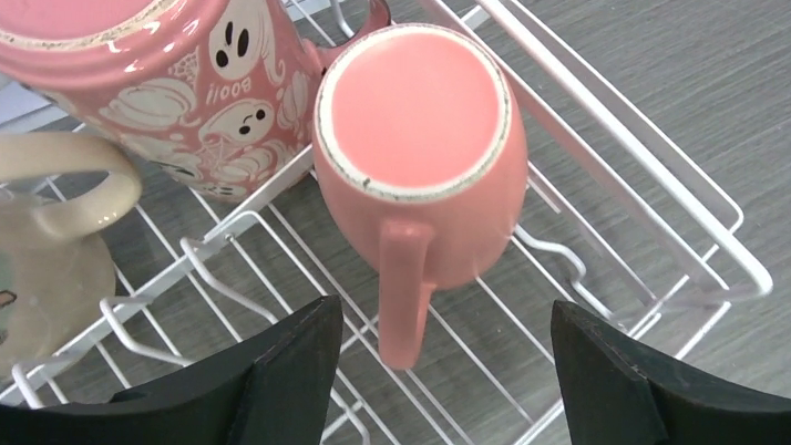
**Question:** With pixel rows counted downward from the top edge, which has the smaller row number, the ghost-patterned pink mug located at (181, 64) or the cream mug located at (50, 278)?
A. the ghost-patterned pink mug B. the cream mug
**Answer:** A.

**Question:** Suppose a hand presses on the camera-view left side of the cream mug located at (50, 278) and shoves it sideways; will the cream mug located at (50, 278) go toward the gripper or away from the gripper?
A. toward the gripper B. away from the gripper
**Answer:** A.

**Question:** If every pixel's x were replaced by width minus x, which side would the cream mug located at (50, 278) land on, left or right?
A. right B. left
**Answer:** A.

